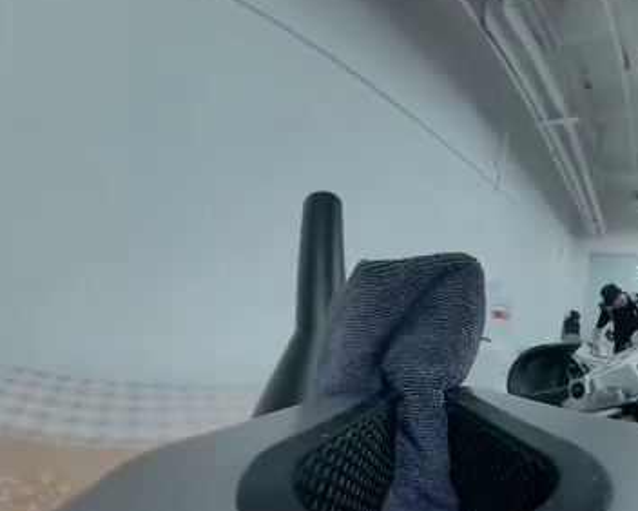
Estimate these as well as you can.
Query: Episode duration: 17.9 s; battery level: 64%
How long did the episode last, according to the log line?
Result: The episode lasted 17.9 seconds.
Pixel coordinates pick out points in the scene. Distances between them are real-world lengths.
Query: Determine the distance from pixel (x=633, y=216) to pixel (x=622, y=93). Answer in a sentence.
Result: In the real scene, pixel (x=633, y=216) and pixel (x=622, y=93) are separated by 2.65 m, point to point.
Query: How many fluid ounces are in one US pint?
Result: 16 fluid ounces
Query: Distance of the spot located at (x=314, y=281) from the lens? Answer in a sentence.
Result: The distance between the lens and the spot located at (x=314, y=281) is 0.24 m.
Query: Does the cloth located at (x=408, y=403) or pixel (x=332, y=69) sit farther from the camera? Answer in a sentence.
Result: Between the cloth located at (x=408, y=403) and pixel (x=332, y=69), the more distant from the lens is pixel (x=332, y=69).
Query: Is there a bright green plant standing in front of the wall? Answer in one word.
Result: No
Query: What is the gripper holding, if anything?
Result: The gripper is holding a dark grey-purple cloth.
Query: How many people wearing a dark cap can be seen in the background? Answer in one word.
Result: One
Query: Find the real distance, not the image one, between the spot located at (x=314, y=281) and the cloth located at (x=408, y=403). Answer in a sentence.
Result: As the crow flies, the spot located at (x=314, y=281) to the cloth located at (x=408, y=403) is 0.16 m.
